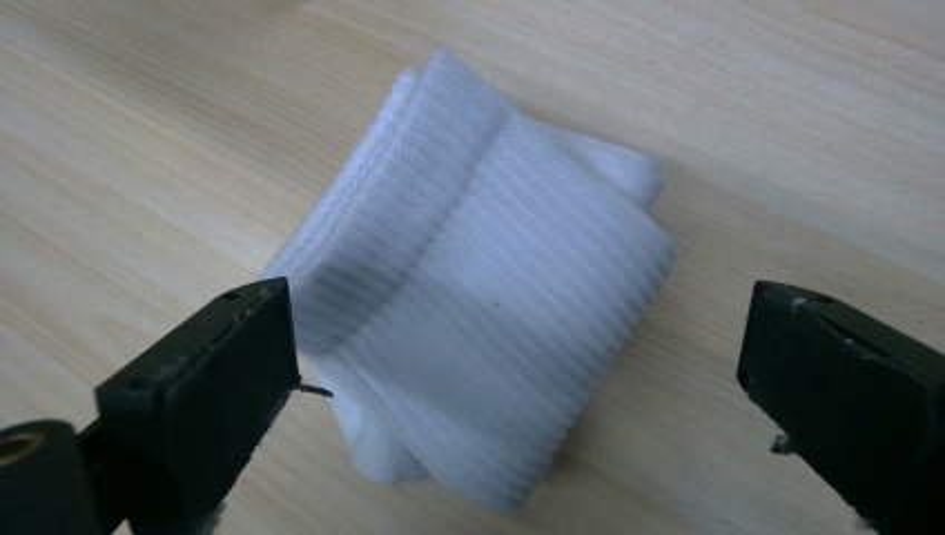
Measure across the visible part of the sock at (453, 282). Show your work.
True size ≈ 7.5 cm
Edge pixels: (322, 200), (600, 375)
Size in pixels = sqrt((600 - 322)^2 + (375 - 200)^2) = 328 px
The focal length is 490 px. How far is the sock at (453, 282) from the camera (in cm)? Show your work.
Depth = focal length * true size / size in pixels = 490 * 7.5 / 328 = 11.2 cm
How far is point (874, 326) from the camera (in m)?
0.069
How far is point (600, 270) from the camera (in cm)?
10.3
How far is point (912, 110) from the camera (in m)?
0.115
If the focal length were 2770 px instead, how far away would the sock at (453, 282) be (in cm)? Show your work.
Depth = focal length * true size / size in pixels = 2770 * 7.5 / 328 = 63.3 cm
